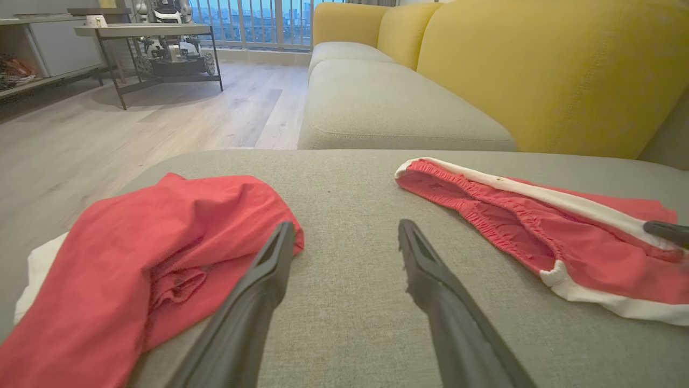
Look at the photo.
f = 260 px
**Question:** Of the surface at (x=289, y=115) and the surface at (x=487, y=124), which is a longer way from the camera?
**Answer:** the surface at (x=289, y=115)

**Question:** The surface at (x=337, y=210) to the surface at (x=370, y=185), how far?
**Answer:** 6.7 cm

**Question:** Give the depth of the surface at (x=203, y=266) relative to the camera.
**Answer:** 20.1 cm

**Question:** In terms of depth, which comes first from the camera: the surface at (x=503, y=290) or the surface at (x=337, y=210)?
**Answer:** the surface at (x=503, y=290)

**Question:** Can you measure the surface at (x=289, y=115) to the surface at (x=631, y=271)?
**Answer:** 155.0 cm

